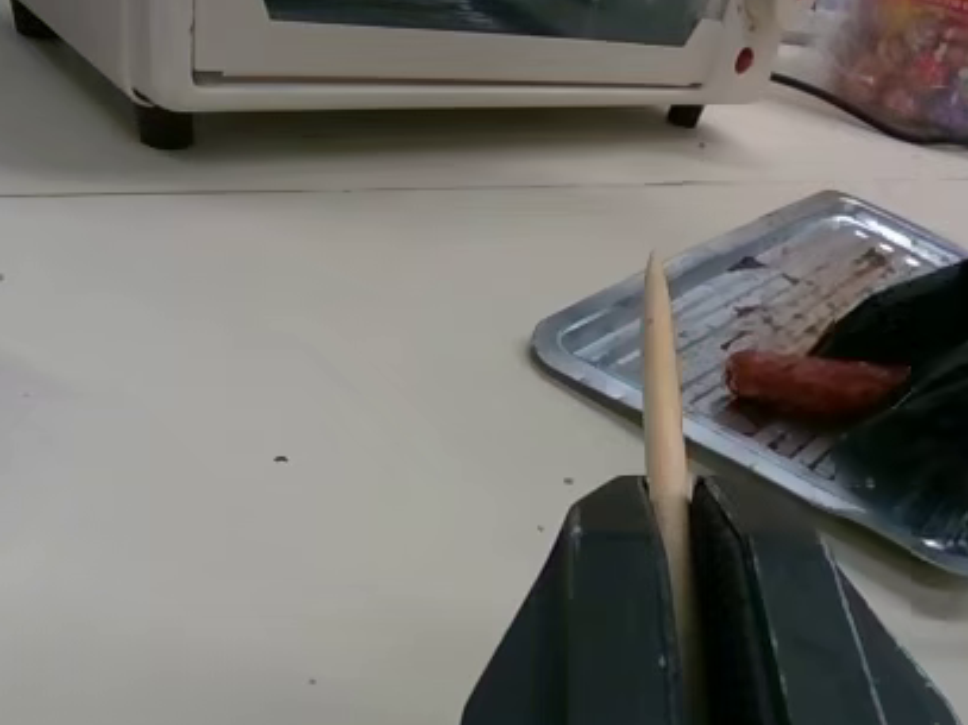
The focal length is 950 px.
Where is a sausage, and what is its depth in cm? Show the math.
Pixel: (793, 386)
Endpoints: (727, 378), (890, 397)
Apparent span = sqrt((890 - 727)^2 + (397 - 378)^2) = 164 px
True span ≈ 4.6 cm
Depth = focal length * true span / apparent span = 950 * 4.6 / 164 = 26.6 cm
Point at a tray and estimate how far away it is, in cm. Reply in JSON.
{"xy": [774, 281], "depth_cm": 34.8}
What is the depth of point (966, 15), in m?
0.607
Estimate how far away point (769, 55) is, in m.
0.496
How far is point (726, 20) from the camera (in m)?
0.458
